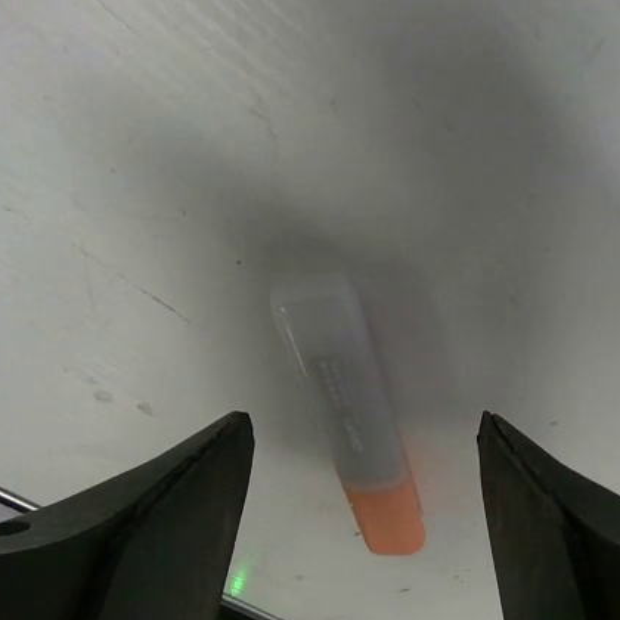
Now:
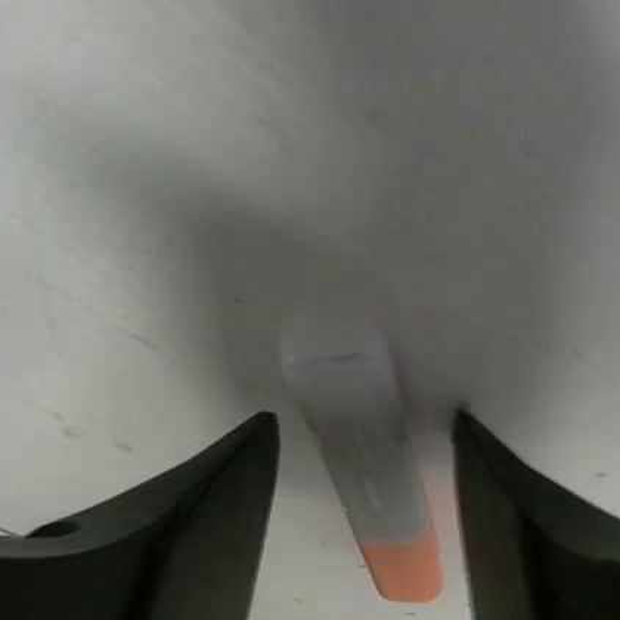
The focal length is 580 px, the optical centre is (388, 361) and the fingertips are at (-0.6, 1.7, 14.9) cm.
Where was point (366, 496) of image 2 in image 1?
[348, 439]
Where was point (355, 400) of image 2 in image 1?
[330, 336]
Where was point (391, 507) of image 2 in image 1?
[371, 449]
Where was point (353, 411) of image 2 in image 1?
[330, 347]
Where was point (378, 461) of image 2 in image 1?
[355, 400]
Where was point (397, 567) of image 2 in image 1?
[381, 515]
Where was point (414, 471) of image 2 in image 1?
[391, 417]
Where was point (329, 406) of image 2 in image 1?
[309, 343]
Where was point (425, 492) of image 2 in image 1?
[400, 434]
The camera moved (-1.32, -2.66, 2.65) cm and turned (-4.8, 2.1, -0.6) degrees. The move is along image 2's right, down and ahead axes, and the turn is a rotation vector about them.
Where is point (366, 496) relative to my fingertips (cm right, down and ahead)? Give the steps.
Match in image 1: (348, 439)
Lens distortion: small
Corrected for the turn = (348, 439) rotated by (4.8, -2.1, 0.6) degrees = (326, 390)
Disparity in y = 390 - 496 = -106 px
Pixels from centre = 390 - 361 = 29 px
Depth = (focal length * move down - pixels from centre * move ahead) / disparity = (580 * (-2.66) - 29 * 2.65) / (-106) = (-1542.8 - 76.85) / (-106) = -1619.65 / (-106) = 15.3 cm
Right of the camera = (x - centre x) * depth / focal length = (366 - 388) * 15.3 / 580 = -0.6 cm
Down from the camera = (y - centre y) * depth / focal length = (496 - 361) * 15.3 / 580 = 3.6 cm
From the fingertips = (right, down, depth) - fingertips = (-0.6, 3.6, 15.3) - (-0.6, 1.7, 14.9) = (0.0, 1.9, 0.4) cm
Is that point where the fingertips would close? maybe
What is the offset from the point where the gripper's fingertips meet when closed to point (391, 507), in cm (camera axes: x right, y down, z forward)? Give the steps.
Match in image 1: (371, 449)
Lens distortion: small
Corrected for the turn = (371, 449) rotated by (4.8, -2.1, 0.6) degrees = (349, 400)
Disparity in y = 400 - 507 = -107 px
Pixels from centre = 400 - 361 = 39 px
Depth = (focal length * move down - pixels from centre * move ahead) / disparity = (580 * (-2.66) - 39 * 2.65) / (-107) = (-1542.8 - 103.35) / (-107) = -1646.15 / (-107) = 15.4 cm
Right of the camera = (x - centre x) * depth / focal length = (391 - 388) * 15.4 / 580 = 0.1 cm
Down from the camera = (y - centre y) * depth / focal length = (507 - 361) * 15.4 / 580 = 3.9 cm
From the fingertips = (right, down, depth) - fingertips = (0.1, 3.9, 15.4) - (-0.6, 1.7, 14.9) = (0.7, 2.2, 0.5) cm
Is that point where the fingertips would close? maybe
